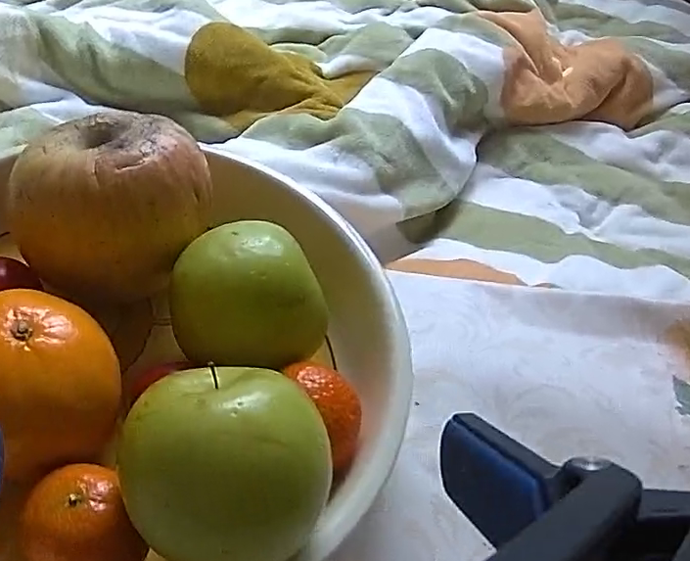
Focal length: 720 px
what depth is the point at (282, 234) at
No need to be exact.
About 23 cm
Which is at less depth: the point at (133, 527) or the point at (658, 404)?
The point at (133, 527)
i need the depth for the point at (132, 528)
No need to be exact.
About 17 cm
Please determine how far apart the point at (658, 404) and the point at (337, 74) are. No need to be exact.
About 53 cm
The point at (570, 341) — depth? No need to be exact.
About 29 cm
